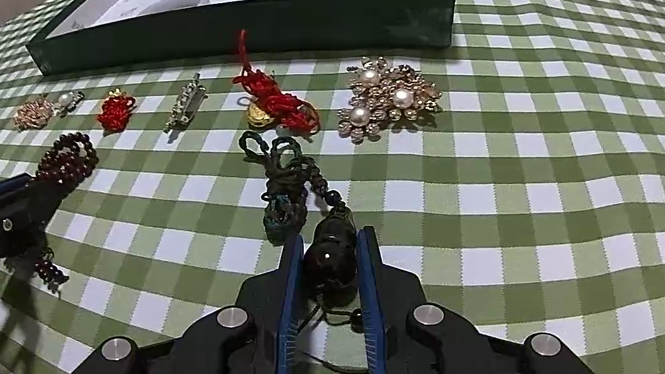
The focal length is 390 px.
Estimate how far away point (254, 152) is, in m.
0.171
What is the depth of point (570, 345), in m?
0.094
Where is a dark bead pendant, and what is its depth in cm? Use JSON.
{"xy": [329, 261], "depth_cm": 10.8}
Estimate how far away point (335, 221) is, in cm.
12.8
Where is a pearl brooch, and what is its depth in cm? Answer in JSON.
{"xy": [387, 98], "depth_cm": 17.0}
